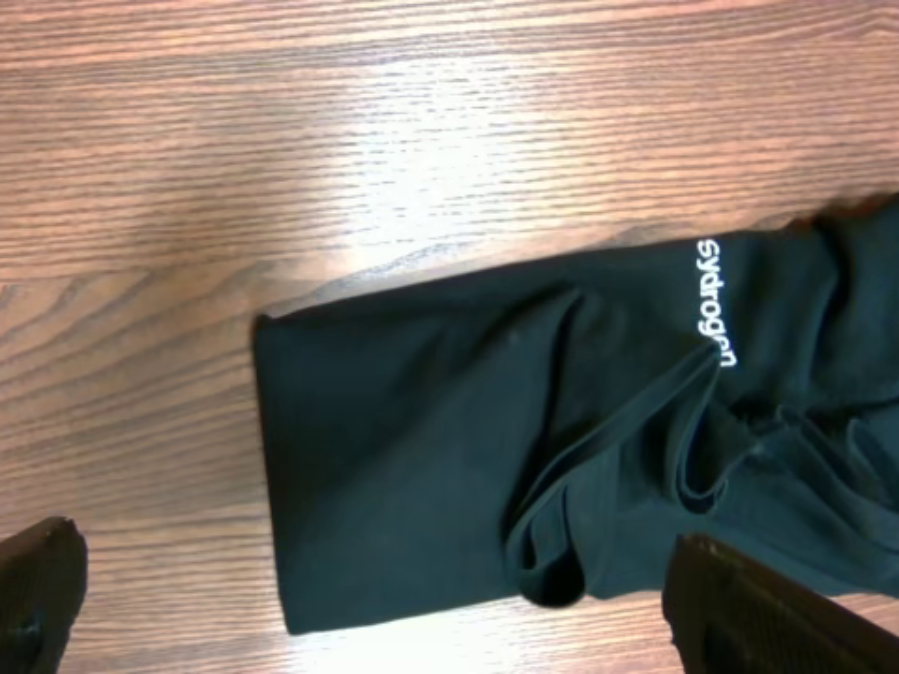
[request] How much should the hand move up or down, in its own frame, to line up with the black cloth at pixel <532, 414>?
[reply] 9.1 cm down
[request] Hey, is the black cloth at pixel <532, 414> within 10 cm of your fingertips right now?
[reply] no
